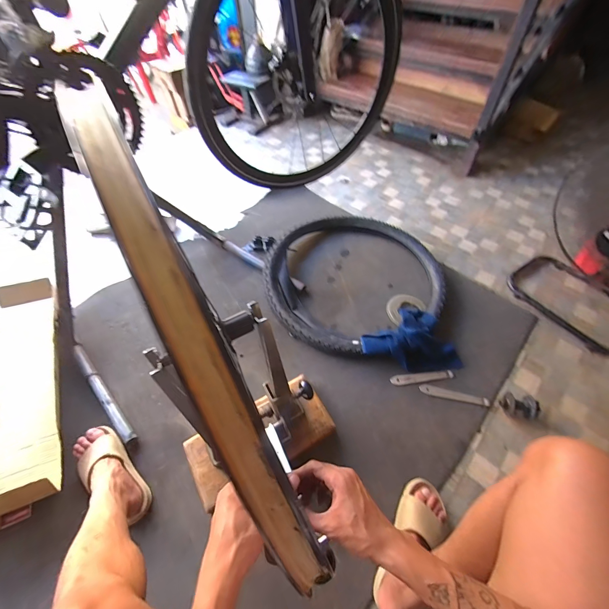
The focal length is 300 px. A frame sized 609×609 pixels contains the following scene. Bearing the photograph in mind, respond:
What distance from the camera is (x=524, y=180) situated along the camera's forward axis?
5.223 feet

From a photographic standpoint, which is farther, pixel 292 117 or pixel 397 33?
pixel 292 117

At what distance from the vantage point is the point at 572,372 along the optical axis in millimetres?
947

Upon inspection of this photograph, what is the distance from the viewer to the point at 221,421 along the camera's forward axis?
0.15 meters

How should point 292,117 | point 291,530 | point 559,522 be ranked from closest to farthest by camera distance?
point 291,530
point 559,522
point 292,117

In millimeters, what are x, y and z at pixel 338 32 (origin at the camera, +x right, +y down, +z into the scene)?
(195, -1572, 1720)

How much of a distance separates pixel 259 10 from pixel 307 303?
195.9cm

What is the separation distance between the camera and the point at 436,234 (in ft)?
4.46

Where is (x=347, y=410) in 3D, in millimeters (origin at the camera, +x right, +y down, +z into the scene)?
(128, 317, 896)

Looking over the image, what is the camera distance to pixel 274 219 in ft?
4.74

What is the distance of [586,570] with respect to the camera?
347mm

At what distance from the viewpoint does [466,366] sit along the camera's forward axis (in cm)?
96.4

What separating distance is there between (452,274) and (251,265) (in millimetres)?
814

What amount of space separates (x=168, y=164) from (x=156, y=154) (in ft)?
0.73

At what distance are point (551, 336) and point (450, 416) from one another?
0.49m

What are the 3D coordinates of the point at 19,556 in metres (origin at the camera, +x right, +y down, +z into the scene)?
(-0.683, 0.604, 0.715)

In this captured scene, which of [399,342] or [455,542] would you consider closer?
[455,542]

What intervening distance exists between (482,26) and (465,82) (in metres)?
0.52

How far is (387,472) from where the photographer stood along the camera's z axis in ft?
2.61

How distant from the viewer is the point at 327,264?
1.24 meters

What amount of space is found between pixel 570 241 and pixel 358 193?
91.4 centimetres

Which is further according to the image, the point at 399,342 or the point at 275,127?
the point at 275,127

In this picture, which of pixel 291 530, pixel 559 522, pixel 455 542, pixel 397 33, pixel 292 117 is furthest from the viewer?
pixel 292 117
